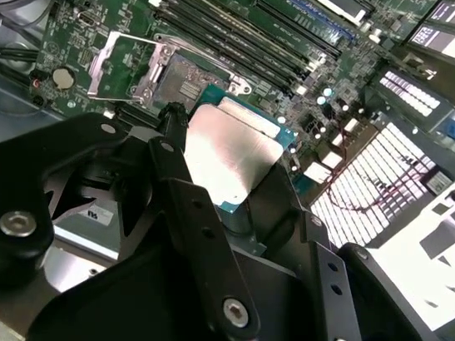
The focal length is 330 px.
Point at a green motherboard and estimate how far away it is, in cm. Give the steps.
Position in the image: (143, 42)
Edges: (37, 63), (402, 63)
Size in the image = 402 - 37 = 365 px
Physical size ≈ 31.7 cm
Distance = focal length × physical size / size in the image = 330 × 31.7 / 365 = 28.7 cm
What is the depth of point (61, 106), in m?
0.34
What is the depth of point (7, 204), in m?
0.07
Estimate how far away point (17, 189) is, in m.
0.07
